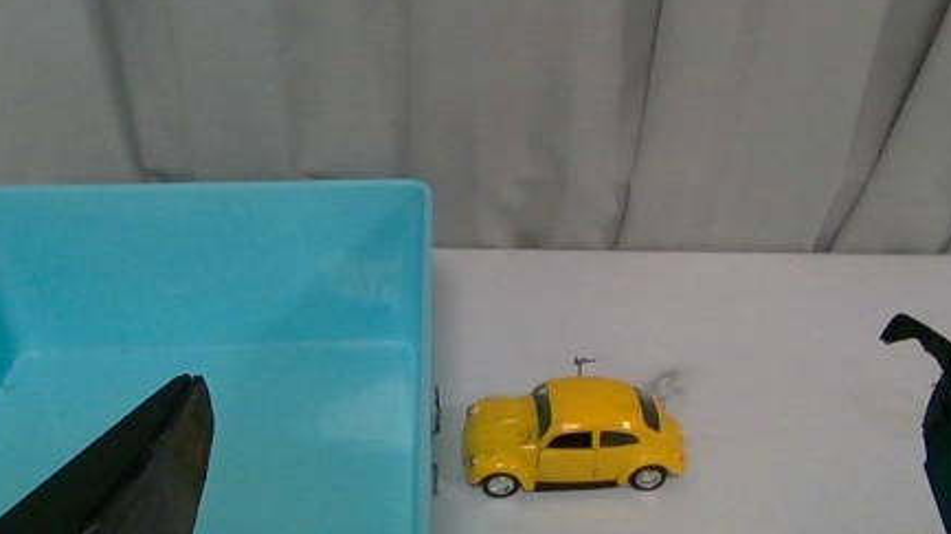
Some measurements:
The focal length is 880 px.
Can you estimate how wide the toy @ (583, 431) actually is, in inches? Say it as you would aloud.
two inches
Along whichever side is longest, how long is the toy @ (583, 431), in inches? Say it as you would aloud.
four inches
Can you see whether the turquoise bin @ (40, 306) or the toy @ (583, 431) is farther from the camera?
the turquoise bin
